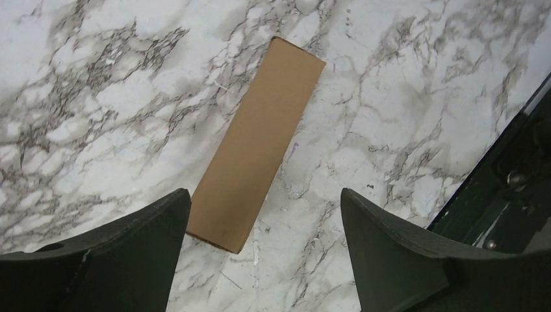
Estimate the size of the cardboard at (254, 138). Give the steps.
Actual span ≈ 17.7 cm
Opposite edges: (208, 242), (296, 47)
Span in the image = sqrt((296 - 208)^2 + (242 - 47)^2) = 214 px
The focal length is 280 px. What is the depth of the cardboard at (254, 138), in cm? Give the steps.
Depth = focal length * actual span / span in the image = 280 * 17.7 / 214 = 23.2 cm
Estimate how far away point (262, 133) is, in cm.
23.0
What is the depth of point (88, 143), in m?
0.286
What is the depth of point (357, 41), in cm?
36.7
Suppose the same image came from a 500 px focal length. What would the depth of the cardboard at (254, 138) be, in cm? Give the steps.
Depth = focal length * actual span / span in the image = 500 * 17.7 / 214 = 41.4 cm
